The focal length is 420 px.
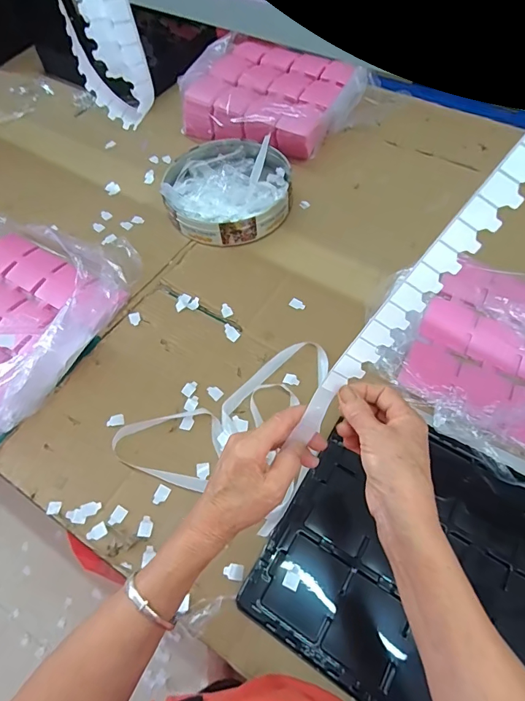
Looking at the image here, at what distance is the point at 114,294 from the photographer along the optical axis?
2.418 ft

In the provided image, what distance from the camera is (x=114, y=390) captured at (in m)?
0.685

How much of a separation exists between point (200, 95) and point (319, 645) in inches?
42.97

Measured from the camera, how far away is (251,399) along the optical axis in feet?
2.162

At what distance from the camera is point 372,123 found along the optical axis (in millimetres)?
1022

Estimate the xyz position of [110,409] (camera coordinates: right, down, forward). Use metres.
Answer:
(-0.244, 0.094, 0.668)

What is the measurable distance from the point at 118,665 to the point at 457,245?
41.8cm

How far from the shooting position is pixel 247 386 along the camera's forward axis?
2.200 feet

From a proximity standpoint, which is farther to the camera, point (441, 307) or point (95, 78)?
point (441, 307)

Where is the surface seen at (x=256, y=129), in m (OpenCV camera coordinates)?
(-0.015, -0.502, 0.950)

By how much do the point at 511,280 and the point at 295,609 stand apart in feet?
2.092

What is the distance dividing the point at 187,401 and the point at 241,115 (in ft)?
2.233

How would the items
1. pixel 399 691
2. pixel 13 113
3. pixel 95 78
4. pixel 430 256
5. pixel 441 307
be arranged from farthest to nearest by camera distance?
pixel 13 113
pixel 441 307
pixel 95 78
pixel 399 691
pixel 430 256

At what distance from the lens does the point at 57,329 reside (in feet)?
2.116

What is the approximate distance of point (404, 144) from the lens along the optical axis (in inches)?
38.23

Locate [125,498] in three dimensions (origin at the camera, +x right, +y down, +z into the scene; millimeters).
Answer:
(-194, 210, 591)

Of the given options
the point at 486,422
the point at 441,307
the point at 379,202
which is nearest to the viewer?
the point at 486,422

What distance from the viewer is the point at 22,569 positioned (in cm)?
125.4

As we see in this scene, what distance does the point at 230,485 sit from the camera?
0.355m

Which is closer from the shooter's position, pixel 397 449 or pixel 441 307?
pixel 397 449

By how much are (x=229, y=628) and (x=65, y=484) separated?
0.302 metres

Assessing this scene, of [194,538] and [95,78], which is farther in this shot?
[95,78]

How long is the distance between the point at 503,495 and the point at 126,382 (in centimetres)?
58.5
